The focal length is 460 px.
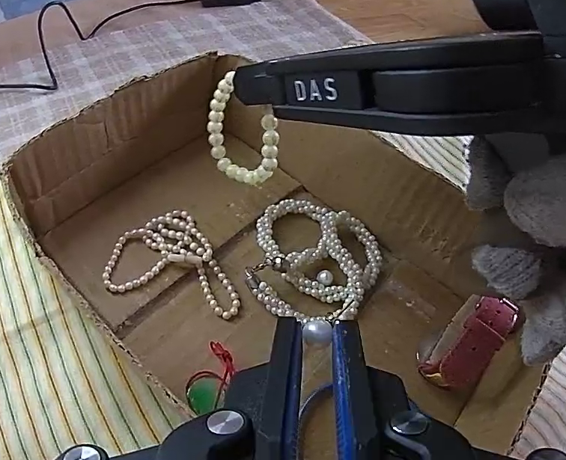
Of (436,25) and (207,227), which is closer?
(207,227)

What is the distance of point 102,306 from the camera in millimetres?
224

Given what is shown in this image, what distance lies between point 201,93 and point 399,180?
140mm

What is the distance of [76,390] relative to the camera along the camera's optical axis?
0.658 feet

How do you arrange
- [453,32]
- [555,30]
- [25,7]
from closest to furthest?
1. [555,30]
2. [25,7]
3. [453,32]

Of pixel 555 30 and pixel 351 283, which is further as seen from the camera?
pixel 351 283

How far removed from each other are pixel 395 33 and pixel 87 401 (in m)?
1.267

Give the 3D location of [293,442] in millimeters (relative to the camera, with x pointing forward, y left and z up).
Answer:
(78, -1, -39)

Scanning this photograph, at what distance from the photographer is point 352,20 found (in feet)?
3.980

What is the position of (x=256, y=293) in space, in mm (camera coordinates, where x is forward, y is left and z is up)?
(239, 14, -33)

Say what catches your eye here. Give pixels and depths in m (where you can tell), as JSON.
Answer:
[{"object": "red watch", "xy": [470, 342], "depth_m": 0.186}, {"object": "single pearl", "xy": [317, 331]}, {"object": "red cord", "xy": [224, 358]}, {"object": "shallow cardboard box", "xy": [133, 96], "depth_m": 0.252}, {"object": "blue bangle", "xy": [313, 455]}, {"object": "pale bead bracelet", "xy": [217, 140]}]

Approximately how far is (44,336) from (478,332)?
21.2 cm

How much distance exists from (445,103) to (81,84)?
0.346 m

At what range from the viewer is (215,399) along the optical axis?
0.206 m

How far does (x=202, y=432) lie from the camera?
0.250 ft

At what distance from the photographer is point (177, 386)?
208 millimetres

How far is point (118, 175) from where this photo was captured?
27.0 centimetres

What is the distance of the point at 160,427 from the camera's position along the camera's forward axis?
0.644 ft
